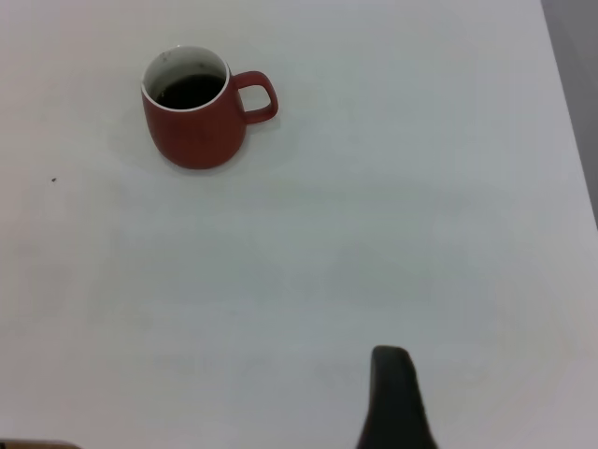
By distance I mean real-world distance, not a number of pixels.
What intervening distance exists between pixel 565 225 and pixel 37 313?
49.2 centimetres

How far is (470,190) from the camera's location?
565 millimetres

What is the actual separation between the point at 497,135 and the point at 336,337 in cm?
28.1

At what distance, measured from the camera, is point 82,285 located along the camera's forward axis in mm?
521

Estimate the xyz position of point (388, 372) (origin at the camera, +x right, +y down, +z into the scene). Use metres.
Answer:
(0.019, 0.029, 0.115)

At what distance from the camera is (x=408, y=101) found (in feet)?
2.039

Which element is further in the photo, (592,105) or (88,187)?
(592,105)

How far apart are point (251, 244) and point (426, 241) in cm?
16.5

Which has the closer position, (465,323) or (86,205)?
(465,323)

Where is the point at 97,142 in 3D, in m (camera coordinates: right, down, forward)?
(-0.205, -0.090, 0.597)

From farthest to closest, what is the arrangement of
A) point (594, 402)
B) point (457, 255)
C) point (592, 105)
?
point (592, 105) > point (457, 255) > point (594, 402)

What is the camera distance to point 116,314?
1.662 feet

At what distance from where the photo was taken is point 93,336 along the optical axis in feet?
1.633

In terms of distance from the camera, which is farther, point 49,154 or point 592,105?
point 592,105

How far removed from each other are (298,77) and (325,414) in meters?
0.368

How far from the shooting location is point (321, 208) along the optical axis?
0.557 m

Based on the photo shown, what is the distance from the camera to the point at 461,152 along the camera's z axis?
0.587m

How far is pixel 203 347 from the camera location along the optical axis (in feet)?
1.611

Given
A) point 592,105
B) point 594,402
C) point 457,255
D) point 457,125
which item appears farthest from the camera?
point 592,105

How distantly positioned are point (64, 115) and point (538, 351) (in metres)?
0.522

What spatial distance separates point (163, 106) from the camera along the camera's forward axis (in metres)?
0.569

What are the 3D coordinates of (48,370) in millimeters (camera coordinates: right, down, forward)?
(-207, 119, 483)

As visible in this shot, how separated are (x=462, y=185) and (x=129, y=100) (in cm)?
36.4
